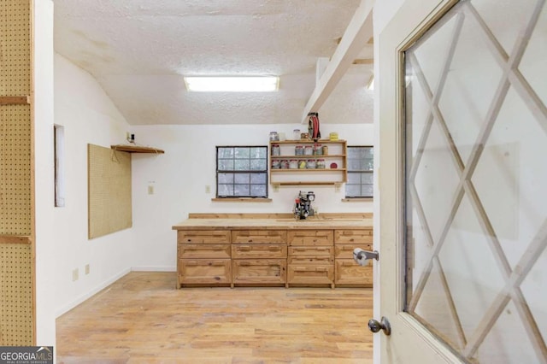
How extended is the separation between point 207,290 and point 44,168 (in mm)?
2475

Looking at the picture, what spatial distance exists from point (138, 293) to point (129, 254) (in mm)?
935

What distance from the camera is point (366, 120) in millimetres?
3738

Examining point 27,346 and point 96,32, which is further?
point 96,32

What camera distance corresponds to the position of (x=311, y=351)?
204cm

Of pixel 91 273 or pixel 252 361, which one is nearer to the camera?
pixel 252 361

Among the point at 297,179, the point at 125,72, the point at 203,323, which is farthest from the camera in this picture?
the point at 297,179

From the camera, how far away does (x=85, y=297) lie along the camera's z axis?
2896mm

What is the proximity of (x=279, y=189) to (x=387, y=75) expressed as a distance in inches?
120

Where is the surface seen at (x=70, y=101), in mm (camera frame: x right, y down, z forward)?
(-2160, -860, 2717)

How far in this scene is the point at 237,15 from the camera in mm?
2018

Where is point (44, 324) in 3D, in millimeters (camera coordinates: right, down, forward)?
(-996, 620, 1112)

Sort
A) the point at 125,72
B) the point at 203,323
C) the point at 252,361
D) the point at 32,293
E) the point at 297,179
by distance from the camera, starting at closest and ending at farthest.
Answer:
1. the point at 32,293
2. the point at 252,361
3. the point at 203,323
4. the point at 125,72
5. the point at 297,179

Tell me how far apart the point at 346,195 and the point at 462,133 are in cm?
334

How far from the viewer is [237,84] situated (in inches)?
120

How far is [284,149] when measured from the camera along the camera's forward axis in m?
3.85

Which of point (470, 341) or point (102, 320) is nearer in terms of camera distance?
point (470, 341)

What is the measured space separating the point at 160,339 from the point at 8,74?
2.11m

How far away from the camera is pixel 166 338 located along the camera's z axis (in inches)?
86.1

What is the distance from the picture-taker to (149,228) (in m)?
3.87

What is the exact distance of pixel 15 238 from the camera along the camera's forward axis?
42.2 inches

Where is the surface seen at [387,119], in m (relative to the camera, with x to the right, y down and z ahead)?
(0.38, -0.21, 0.86)

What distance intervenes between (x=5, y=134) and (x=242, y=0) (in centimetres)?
162
